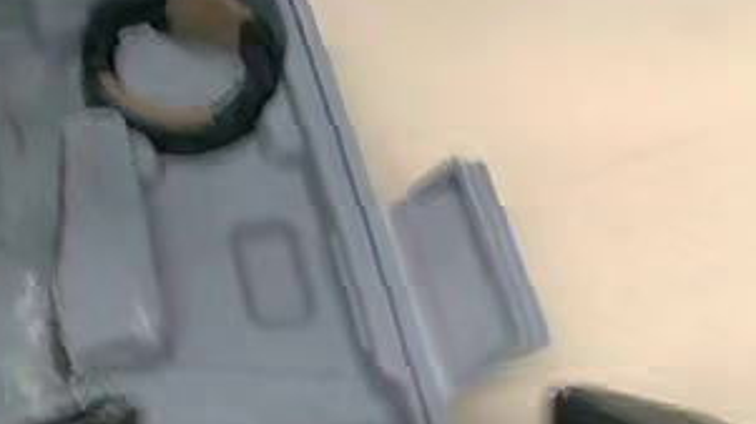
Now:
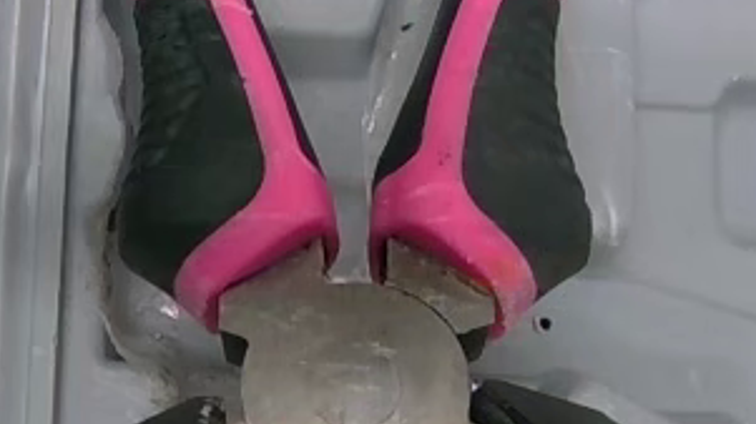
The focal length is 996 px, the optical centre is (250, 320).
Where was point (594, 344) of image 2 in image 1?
[168, 414]
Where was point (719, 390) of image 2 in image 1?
out of view
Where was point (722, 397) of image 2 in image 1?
out of view
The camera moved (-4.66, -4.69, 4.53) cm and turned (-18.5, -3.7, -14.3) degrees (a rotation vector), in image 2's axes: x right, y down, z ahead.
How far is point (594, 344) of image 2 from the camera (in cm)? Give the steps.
Same point in image 1: (168, 414)
Lens distortion: small
Without the rotation = (168, 414) rotated by (18.5, 3.7, 14.3) degrees = (251, 76)
Disparity in x = 251 − 594 = -343 px
Pixels from centre = 251 − 250 = 1 px
Depth = (focal length × move right − pixels from centre × move ahead) / disparity = (996 × (-4.66) − 1 × 4.53) / (-343) = (-4641.36 − 4.53) / (-343) = -4645.89 / (-343) = 13.5 cm
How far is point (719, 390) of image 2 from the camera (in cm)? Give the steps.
Same point in image 1: out of view, so can't triangulate
Estimated depth ≈ 13.5 cm
